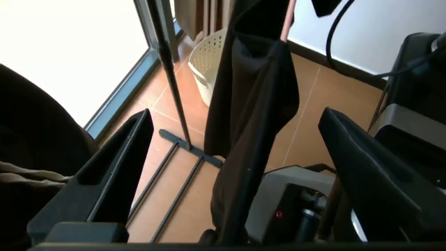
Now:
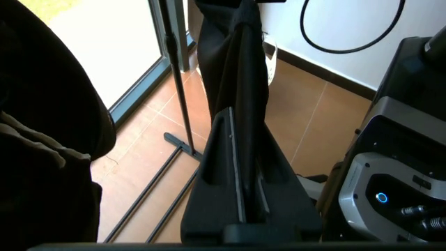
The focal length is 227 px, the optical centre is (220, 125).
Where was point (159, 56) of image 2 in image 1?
[147, 48]
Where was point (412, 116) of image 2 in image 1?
[420, 124]
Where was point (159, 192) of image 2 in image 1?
[159, 190]
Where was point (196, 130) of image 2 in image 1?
[192, 125]
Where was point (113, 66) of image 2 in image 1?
[99, 63]
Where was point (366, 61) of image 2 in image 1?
[360, 43]
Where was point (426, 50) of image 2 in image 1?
[433, 50]
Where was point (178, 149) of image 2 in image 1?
[175, 145]
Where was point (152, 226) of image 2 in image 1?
[156, 225]
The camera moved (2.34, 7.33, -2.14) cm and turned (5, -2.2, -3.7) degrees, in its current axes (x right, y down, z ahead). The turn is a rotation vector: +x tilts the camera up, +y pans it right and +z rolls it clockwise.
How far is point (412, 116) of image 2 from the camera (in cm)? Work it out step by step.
Match in image 1: (420, 124)
Lens distortion: small
Corrected for the turn = (420, 124) rotated by (-5, 2.2, 3.7) degrees = (436, 158)
Disparity in y = 158 − 116 = 42 px
Pixels from centre = 158 − 125 = 33 px
Depth = (focal length × move down − pixels from centre × move ahead) / disparity = (227 × 7.33 − 33 × (-2.14)) / 42 = (1663.91 − (-70.62)) / 42 = 1734.53 / 42 = 41.3 cm
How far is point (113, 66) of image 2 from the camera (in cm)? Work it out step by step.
Match in image 1: (99, 63)
Lens distortion: small
Corrected for the turn = (99, 63) rotated by (-5, 2.2, 3.7) degrees = (116, 78)
Disparity in y = 78 − 66 = 12 px
Pixels from centre = 78 − 125 = -47 px
Depth = (focal length × move down − pixels from centre × move ahead) / disparity = (227 × 7.33 − (-47) × (-2.14)) / 12 = (1663.91 − 100.58) / 12 = 1563.33 / 12 = 130.3 cm
